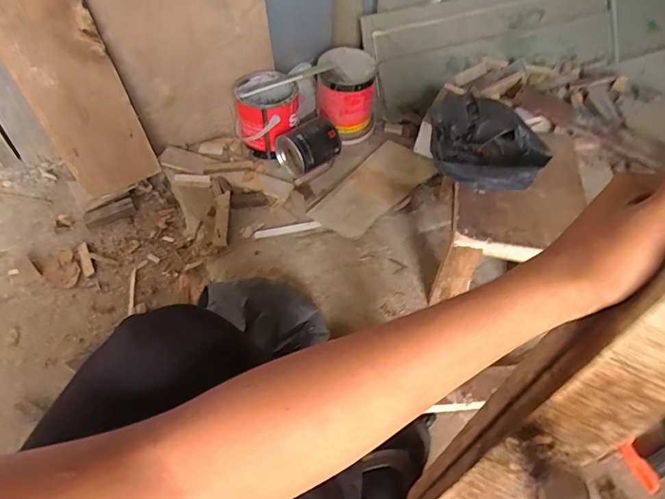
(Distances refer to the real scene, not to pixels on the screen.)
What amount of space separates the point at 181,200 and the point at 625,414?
987mm

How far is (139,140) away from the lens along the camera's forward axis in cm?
103.4

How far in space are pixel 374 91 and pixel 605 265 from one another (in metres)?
1.047

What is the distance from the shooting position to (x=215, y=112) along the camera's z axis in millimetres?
1137

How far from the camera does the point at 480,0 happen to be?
1.294 metres

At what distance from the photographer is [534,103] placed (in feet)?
3.974

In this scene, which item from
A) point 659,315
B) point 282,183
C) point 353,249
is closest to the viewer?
point 659,315

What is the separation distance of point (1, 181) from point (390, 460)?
3.708 feet

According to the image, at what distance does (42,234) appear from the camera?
3.363 feet

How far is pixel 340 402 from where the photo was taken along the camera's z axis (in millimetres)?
249

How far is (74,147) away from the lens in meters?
0.997

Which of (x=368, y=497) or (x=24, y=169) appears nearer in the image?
(x=368, y=497)

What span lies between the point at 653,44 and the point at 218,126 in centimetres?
149.0

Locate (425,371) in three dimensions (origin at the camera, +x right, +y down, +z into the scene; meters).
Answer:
(0.054, 0.071, 0.261)

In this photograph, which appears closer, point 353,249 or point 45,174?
point 353,249

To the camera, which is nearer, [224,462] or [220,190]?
[224,462]

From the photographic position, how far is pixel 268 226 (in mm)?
1005

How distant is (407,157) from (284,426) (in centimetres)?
99.7

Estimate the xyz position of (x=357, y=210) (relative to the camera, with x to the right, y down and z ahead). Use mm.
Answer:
(57, -90, 1026)

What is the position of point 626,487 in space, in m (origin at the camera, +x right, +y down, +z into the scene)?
(0.457, 0.369, 0.697)

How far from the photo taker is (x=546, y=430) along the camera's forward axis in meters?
0.320

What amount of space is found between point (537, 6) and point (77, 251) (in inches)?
56.82

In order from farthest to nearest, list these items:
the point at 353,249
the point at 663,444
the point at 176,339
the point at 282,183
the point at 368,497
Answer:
the point at 282,183, the point at 353,249, the point at 663,444, the point at 368,497, the point at 176,339
